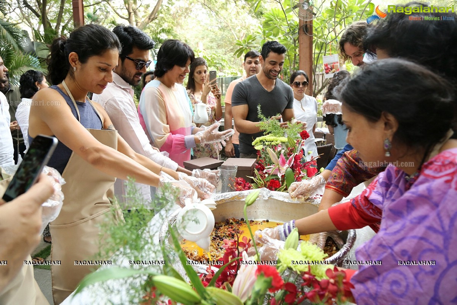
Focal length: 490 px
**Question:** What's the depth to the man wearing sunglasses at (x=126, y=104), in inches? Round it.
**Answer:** Around 83 inches.

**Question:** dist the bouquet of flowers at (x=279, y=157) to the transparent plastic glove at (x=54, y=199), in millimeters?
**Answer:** 1025 millimeters or so.

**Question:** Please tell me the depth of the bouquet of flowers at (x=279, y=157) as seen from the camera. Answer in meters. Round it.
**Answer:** About 2.09 meters from the camera.

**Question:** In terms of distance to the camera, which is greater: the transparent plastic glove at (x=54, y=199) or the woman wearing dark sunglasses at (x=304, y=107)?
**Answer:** That's the woman wearing dark sunglasses.

